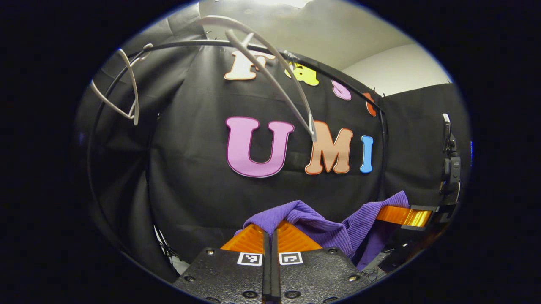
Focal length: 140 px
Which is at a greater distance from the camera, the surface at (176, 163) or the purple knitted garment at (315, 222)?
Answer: the surface at (176, 163)
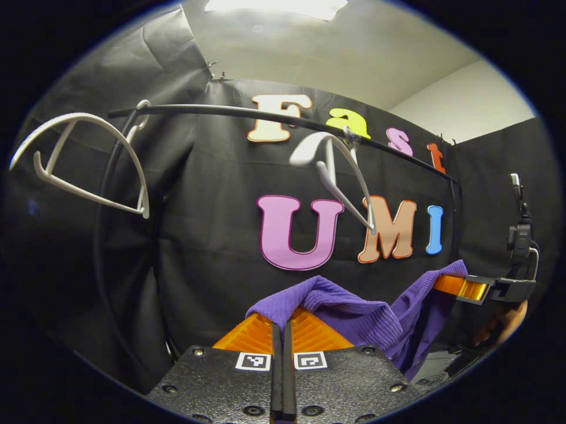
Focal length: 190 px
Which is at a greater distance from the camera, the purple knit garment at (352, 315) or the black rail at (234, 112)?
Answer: the black rail
